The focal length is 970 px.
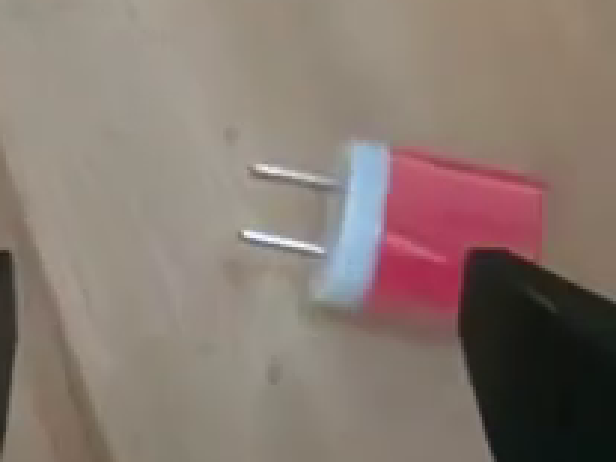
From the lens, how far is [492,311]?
0.339 ft

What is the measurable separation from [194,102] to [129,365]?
0.183 feet

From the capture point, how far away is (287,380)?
195mm

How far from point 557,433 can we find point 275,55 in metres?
0.130

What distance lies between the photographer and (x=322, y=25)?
20.9cm

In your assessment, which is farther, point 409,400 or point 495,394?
point 409,400

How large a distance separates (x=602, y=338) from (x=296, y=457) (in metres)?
0.114

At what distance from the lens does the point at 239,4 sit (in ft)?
0.680

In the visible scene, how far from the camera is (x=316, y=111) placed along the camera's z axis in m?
0.206

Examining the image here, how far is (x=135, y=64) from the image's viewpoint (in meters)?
0.202

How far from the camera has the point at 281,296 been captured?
19.8 centimetres

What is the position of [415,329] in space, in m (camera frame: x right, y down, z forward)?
(0.020, 0.019, 0.200)

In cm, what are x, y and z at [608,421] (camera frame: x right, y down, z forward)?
(2.4, 1.5, 8.5)

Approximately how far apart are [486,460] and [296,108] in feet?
0.257

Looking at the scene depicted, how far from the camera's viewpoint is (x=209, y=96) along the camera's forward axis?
0.203 metres

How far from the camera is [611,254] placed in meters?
0.209

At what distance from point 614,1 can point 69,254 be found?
0.131 meters

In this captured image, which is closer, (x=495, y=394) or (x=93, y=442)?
(x=495, y=394)

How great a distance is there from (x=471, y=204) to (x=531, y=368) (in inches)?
3.29

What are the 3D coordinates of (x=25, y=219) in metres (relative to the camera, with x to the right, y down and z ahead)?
(-0.058, -0.002, 0.193)
